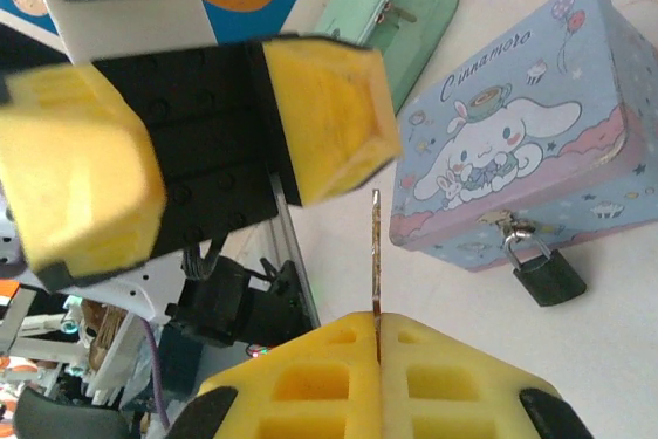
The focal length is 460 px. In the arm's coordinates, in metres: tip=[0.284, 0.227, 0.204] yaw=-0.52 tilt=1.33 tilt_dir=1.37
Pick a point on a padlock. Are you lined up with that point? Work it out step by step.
Padlock: at (547, 276)
Where the gripper would land, going straight down: below the image
Offset right in the image ≈ -0.058 m
Offset up in the image ≈ 0.093 m
Image right, in the arm's axes = (cos(yaw), sin(yaw)) = (cos(-0.52), sin(-0.52)) = (0.868, -0.497)
Image up, in the arm's axes = (-sin(yaw), cos(yaw)) = (0.497, 0.868)
Move = offset right * image right + offset up * image up = -0.058 * (0.868, -0.497) + 0.093 * (0.497, 0.868) = (-0.004, 0.110) m
Goal = tip + move = (0.284, 0.227) + (-0.004, 0.110) = (0.280, 0.337) m
Distance to move = sqrt((-0.004)^2 + 0.110^2) = 0.110 m
Lined up (within 0.02 m)? 0.110 >= 0.02, so no
